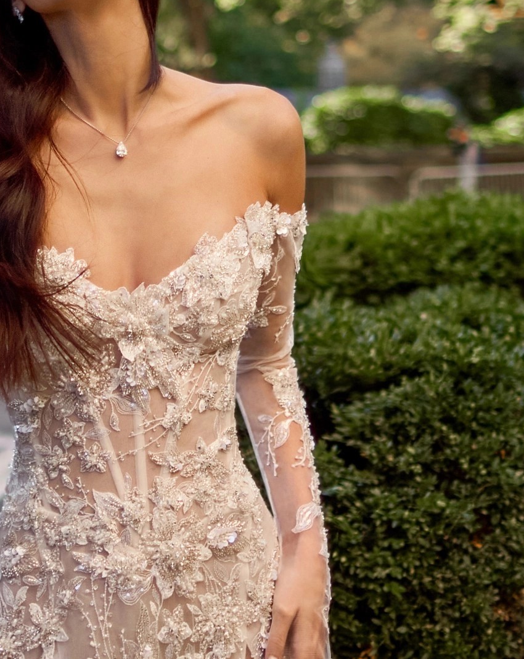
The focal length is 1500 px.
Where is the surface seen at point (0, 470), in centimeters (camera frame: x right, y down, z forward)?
(-151, 81, 860)

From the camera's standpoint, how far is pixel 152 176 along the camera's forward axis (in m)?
2.21

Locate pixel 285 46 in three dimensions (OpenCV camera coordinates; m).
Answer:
(0.92, -10.98, 57.94)

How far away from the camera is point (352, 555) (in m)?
2.85

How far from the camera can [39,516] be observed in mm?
2132

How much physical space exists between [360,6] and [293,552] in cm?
3829

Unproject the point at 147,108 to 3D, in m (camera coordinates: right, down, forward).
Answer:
(-0.18, -0.34, 2.28)

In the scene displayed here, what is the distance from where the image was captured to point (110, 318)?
83.3 inches

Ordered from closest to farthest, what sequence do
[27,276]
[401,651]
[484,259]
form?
1. [27,276]
2. [401,651]
3. [484,259]

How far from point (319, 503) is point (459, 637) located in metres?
0.63

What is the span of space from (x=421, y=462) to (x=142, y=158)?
105 centimetres

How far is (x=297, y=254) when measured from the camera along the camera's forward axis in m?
2.39

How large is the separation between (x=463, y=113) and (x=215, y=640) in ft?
136

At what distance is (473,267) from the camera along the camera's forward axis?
17.8 ft

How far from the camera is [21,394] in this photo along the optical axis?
2.15 meters

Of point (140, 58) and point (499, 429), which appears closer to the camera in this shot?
point (140, 58)

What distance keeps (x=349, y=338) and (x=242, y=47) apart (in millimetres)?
54953

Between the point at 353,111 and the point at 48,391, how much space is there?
30.5 metres

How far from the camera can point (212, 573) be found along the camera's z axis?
7.04ft

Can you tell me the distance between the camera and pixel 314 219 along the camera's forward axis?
223 inches

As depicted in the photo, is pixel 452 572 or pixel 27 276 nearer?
pixel 27 276

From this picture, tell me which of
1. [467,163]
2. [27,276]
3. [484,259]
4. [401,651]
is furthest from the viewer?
[467,163]

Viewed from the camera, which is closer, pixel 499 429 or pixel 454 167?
pixel 499 429
